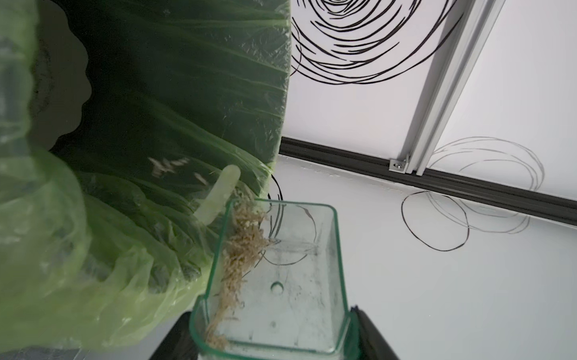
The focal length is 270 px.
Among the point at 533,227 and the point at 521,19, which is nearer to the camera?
the point at 521,19

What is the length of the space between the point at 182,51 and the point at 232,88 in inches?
2.07

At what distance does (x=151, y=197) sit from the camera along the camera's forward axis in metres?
0.198

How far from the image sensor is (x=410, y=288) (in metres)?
0.455

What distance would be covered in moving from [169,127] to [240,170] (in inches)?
3.21

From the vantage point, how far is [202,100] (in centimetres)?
23.5

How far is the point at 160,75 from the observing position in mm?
238

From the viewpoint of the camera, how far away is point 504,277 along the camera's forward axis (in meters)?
0.461

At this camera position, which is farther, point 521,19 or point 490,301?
point 490,301

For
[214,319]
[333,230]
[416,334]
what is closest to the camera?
[214,319]

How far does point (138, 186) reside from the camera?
20.3 centimetres

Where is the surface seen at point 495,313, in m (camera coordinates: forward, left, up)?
(0.430, -0.313, -0.189)

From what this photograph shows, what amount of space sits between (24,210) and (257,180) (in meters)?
0.163

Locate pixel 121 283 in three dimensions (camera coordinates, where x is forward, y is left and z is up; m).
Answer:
(0.094, 0.061, -0.035)

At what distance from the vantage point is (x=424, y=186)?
55.8cm

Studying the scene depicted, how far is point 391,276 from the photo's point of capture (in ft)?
1.533

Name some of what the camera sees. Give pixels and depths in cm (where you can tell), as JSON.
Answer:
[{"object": "green liner", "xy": [146, 100], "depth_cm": 24.7}, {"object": "tray", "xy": [282, 277]}, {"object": "shavings", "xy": [241, 248]}]

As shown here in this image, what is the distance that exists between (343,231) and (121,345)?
44.2 centimetres
